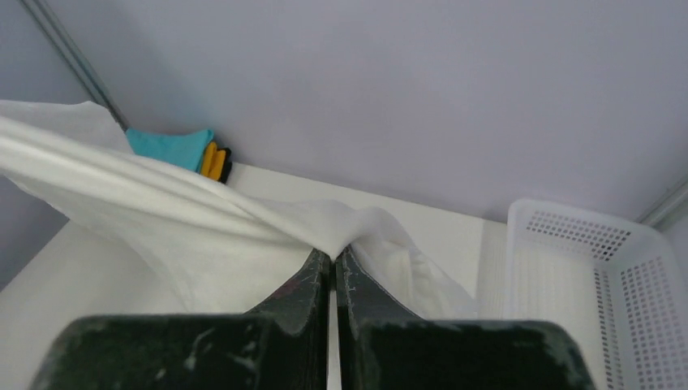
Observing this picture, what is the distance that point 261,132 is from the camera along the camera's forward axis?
2.599 feet

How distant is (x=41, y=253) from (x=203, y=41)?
22.42 inches

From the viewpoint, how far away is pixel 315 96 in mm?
667

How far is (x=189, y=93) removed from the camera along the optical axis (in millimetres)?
774

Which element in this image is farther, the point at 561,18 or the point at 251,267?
the point at 561,18

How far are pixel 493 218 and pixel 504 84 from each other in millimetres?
333

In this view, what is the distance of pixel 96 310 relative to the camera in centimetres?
65.7

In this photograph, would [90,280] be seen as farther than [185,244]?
Yes

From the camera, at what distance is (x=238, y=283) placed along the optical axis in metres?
0.190

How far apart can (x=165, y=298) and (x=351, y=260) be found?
67.6 cm

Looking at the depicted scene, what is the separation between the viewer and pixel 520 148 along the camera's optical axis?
2.010 feet

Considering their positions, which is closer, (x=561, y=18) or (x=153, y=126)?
(x=561, y=18)

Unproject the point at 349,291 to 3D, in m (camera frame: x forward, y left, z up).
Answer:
(0.089, -0.001, -0.024)

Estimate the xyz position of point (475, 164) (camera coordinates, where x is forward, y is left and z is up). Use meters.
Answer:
(0.671, -0.252, 0.063)

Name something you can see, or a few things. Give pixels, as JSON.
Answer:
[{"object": "white mesh basket", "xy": [600, 268]}]

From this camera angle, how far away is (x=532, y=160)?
62.4 centimetres

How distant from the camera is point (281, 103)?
2.321ft

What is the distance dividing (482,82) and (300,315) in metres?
0.560
